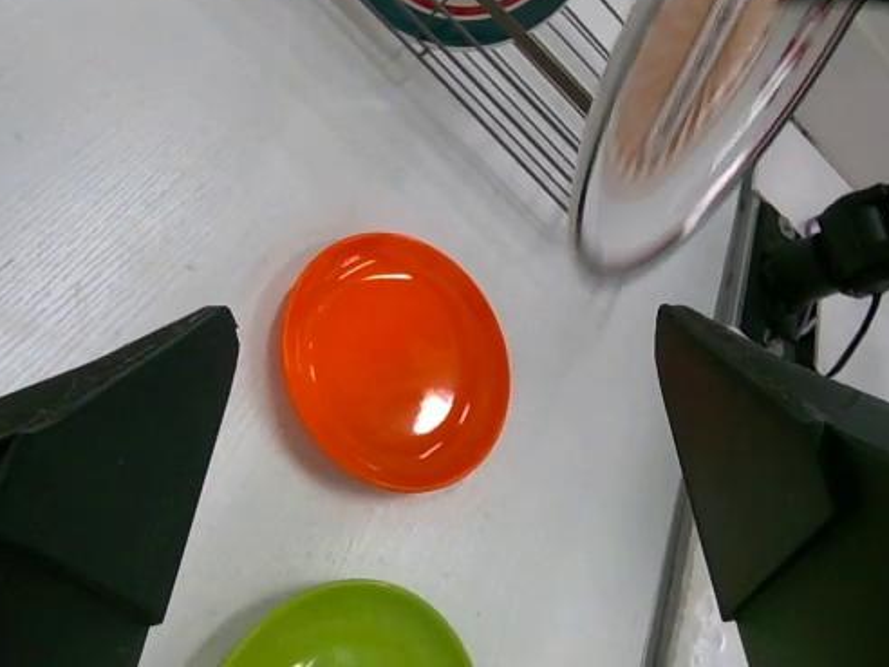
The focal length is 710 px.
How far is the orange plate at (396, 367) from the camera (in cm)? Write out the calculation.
Physical size ~ 14.7 cm
Opposite edges: (395, 235), (395, 488)
Size in pixels = 488 - 235 = 253 px
Distance from the camera = focal length * physical size / size in pixels = 710 * 14.7 / 253 = 41.3 cm
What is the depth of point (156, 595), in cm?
11.4
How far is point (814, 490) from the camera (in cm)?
8.2
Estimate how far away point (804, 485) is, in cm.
8.4
